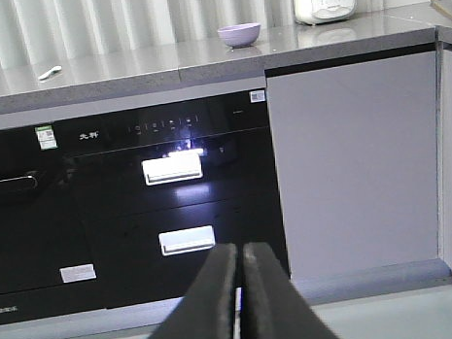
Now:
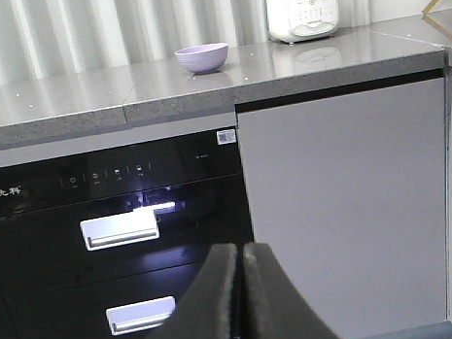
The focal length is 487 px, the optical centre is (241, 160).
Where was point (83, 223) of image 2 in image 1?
[144, 163]
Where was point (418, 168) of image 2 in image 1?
[413, 126]
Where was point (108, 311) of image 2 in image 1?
[160, 235]
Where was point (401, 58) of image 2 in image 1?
[400, 34]
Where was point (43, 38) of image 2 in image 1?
[105, 20]
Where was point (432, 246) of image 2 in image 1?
[425, 192]
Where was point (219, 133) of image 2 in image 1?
[251, 93]
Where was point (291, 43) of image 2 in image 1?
[313, 25]
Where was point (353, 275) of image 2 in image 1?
[358, 215]
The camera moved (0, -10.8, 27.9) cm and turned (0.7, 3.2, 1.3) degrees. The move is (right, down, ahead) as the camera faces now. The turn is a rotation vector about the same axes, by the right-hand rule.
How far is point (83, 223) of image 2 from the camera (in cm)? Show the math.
Match in image 1: (144, 163)
Lens distortion: small
Corrected for the turn = (144, 163) rotated by (-0.7, -3.2, -1.3) degrees = (116, 172)
Shift in y = 172 - 223 = -51 px
Pixels from centre = 172 - 160 = 12 px
Depth = (focal length * move down - pixels from centre * move ahead) / shift = (487 * (-10.8) - 12 * 27.9) / (-51) = (-5259.6 - 334.8) / (-51) = -5594.4 / (-51) = 109.7 cm
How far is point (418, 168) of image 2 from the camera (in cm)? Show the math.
Match in image 1: (413, 126)
Lens distortion: small
Corrected for the turn = (413, 126) rotated by (-0.7, -3.2, -1.3) degrees = (382, 129)
Shift in y = 129 - 168 = -39 px
Pixels from centre = 129 - 160 = -31 px
Depth = (focal length * move down - pixels from centre * move ahead) / shift = (487 * (-10.8) - (-31) * 27.9) / (-39) = (-5259.6 - (-864.9)) / (-39) = -4394.7 / (-39) = 112.7 cm
